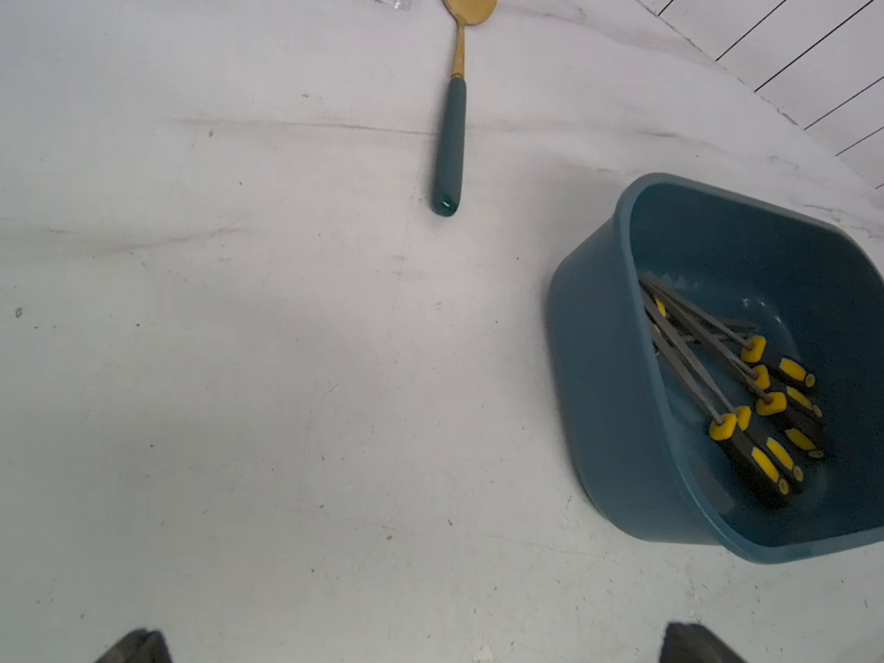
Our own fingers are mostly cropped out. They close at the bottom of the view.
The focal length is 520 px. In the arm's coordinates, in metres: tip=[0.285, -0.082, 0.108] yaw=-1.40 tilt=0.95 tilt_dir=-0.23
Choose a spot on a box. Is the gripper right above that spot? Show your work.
Box: at (598, 400)
Where the gripper would land: (260, 616)
Gap right in the picture ≈ 0.130 m
Gap up in the picture ≈ 0.078 m
Picture right, in the arm's axes = (cos(yaw), sin(yaw)) = (cos(-1.40), sin(-1.40)) = (0.170, -0.985)
Picture up, in the arm's axes = (-sin(yaw), cos(yaw)) = (0.985, 0.170)
Move = gap right × picture right + gap up × picture up = 0.130 × (0.170, -0.985) + 0.078 × (0.985, 0.170) = (0.099, -0.115) m
Goal = tip + move = (0.285, -0.082) + (0.099, -0.115) = (0.384, -0.197) m
Distance to move = √(0.099² + (-0.115)²) = 0.152 m
Lined up (within 0.02 m)? 0.152 ≥ 0.02, so no
